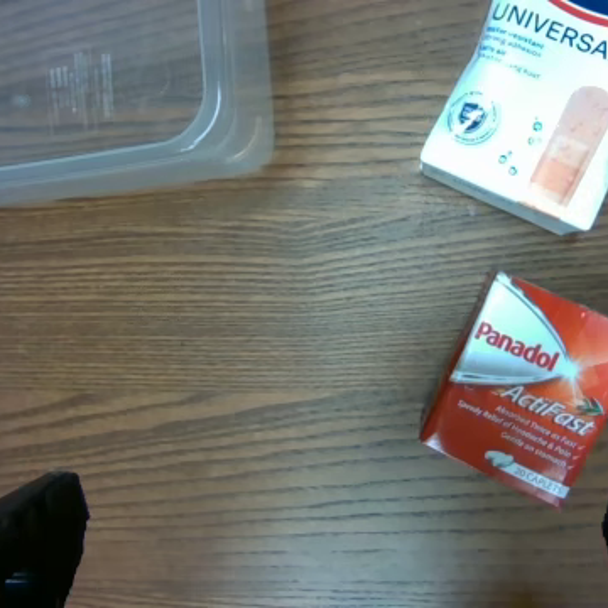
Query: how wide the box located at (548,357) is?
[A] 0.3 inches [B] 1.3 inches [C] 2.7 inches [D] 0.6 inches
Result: C
